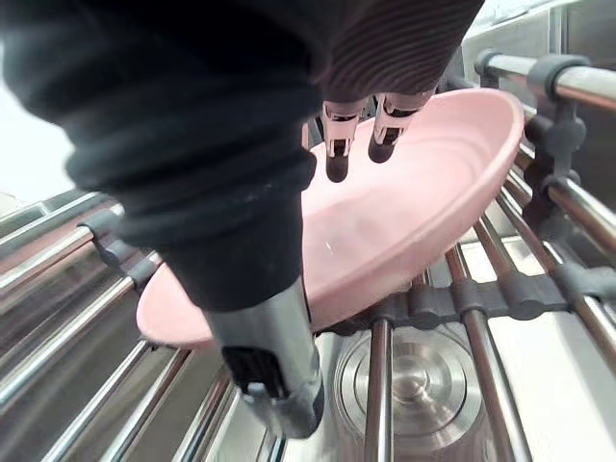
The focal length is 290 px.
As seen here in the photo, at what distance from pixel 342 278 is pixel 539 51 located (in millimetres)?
421

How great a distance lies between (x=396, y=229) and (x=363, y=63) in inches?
3.98

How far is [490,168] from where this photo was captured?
79 mm

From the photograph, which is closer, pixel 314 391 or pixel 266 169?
pixel 266 169

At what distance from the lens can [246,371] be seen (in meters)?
0.064

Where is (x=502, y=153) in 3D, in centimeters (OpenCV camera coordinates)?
(5.7, -2.5, 8.1)

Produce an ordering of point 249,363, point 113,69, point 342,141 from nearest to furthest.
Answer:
point 113,69, point 249,363, point 342,141

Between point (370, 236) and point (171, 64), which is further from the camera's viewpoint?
point (370, 236)

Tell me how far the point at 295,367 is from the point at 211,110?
5.5 centimetres

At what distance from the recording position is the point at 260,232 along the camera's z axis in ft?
0.169

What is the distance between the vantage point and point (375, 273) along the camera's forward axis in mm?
75

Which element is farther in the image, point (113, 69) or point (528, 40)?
point (528, 40)

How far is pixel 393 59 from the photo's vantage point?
74 mm

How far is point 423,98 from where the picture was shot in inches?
3.94

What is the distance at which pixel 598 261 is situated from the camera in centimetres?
12.4

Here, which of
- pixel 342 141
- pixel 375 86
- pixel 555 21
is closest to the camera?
pixel 375 86

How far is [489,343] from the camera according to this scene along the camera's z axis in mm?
92

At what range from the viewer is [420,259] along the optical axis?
80 mm

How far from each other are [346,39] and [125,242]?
6.4 cm

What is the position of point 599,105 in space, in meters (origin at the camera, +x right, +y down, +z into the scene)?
(0.082, -0.038, 0.078)

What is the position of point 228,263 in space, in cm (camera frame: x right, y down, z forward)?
(-1.3, 0.4, 5.2)

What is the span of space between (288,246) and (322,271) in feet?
0.343
